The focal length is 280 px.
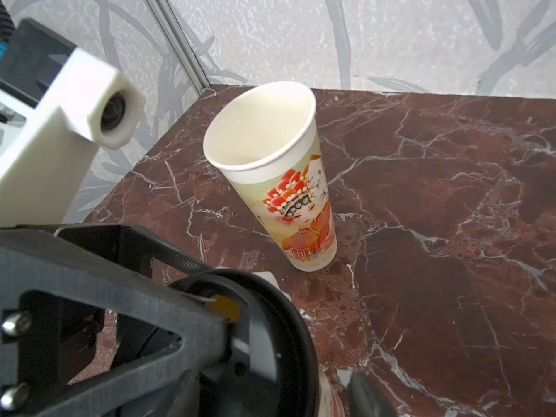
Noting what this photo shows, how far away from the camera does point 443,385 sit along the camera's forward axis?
0.712ft

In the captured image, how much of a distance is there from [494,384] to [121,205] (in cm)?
57.4

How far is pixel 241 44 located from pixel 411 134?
389 millimetres

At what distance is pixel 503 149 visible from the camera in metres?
0.32

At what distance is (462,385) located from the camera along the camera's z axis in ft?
0.70

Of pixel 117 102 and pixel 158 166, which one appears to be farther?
pixel 158 166

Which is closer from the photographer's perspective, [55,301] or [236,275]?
[55,301]

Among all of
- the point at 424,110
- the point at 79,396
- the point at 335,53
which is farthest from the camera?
the point at 335,53

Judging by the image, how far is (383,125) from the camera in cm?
40.9

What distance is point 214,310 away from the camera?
107 mm

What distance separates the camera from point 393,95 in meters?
0.44

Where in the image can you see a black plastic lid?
(284,339)

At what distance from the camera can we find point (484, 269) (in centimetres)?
25.7

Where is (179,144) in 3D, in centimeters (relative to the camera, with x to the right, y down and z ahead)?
(-20.5, -12.3, 58.3)

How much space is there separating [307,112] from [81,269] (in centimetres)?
17.1

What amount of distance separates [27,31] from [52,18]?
1.789 feet

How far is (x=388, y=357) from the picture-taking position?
240mm

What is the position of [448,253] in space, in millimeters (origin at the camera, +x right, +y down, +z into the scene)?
(167, 42, 275)
